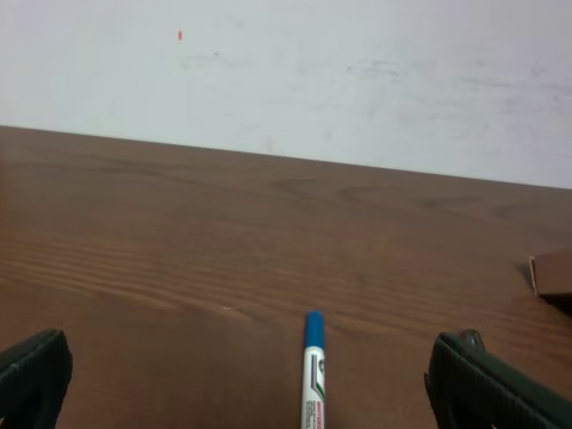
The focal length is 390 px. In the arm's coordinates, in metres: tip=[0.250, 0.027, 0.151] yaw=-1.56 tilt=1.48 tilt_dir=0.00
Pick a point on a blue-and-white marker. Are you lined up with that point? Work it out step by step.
Blue-and-white marker: pixel (312, 387)
Where the gripper would land, going straight down: below the image
Gap right in the image ≈ 0.053 m
Gap up in the image ≈ 0.094 m
Image right, in the arm's axes = (cos(yaw), sin(yaw)) = (cos(-1.56), sin(-1.56)) = (0.011, -1.000)
Image up, in the arm's axes = (-sin(yaw), cos(yaw)) = (1.000, 0.011)
Move = gap right · image right + gap up · image up = 0.053 · (0.011, -1.000) + 0.094 · (1.000, 0.011) = (0.095, -0.052) m
Target = tip + move = (0.250, 0.027) + (0.095, -0.052) = (0.345, -0.025) m
Length of the move = √(0.095² + (-0.052)²) = 0.108 m
Lined up (within 0.02 m)? 0.108 ≥ 0.02, so no
